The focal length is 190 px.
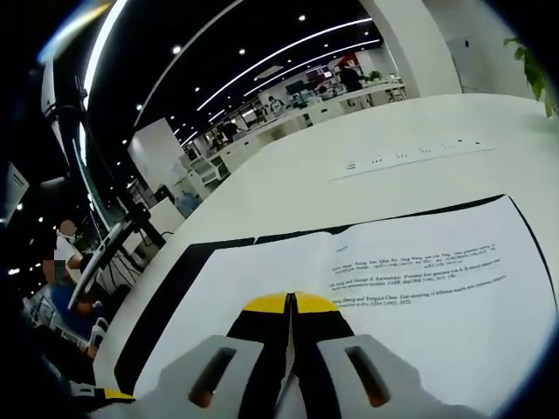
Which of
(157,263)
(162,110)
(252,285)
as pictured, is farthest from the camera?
(162,110)

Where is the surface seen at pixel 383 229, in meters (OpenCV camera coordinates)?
(0.085, 0.013, 0.148)

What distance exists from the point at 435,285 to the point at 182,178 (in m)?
4.24

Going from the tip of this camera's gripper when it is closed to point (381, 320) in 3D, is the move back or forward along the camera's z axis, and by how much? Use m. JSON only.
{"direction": "back", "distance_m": 0.037}

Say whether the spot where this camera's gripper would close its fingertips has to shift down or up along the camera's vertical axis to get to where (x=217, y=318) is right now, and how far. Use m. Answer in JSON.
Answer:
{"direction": "down", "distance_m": 0.043}

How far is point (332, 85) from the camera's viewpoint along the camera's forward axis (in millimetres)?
3580

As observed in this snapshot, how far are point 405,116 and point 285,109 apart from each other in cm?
556.6

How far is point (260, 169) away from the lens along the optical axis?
1.814 ft

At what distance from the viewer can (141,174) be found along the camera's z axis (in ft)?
12.21

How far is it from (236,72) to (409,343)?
225.17 inches

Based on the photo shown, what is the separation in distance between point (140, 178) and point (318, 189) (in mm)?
5509

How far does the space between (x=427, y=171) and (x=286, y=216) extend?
20.8 centimetres

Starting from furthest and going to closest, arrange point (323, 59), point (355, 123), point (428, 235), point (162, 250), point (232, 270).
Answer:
point (323, 59) → point (355, 123) → point (162, 250) → point (232, 270) → point (428, 235)

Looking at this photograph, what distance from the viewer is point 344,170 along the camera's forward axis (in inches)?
11.44

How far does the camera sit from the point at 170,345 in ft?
0.47

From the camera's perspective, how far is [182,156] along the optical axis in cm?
323.6

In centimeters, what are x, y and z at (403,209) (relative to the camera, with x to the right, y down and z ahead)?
(11.9, -0.5, 16.1)

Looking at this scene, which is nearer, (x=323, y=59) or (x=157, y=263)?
(x=157, y=263)

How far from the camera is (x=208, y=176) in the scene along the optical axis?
2.94m

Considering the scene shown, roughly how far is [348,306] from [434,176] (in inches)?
7.43

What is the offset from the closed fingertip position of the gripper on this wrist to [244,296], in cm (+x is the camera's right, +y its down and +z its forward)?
(-4.5, 1.9, 4.0)

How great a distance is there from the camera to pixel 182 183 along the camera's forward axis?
359.9cm

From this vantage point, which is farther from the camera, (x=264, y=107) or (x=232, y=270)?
(x=264, y=107)

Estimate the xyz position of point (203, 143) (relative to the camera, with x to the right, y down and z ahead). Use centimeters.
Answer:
(-261.9, -222.0, 505.9)

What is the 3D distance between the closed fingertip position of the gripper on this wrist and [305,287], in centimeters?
1.9

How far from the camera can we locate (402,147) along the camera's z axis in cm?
26.5

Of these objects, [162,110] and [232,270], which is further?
[162,110]
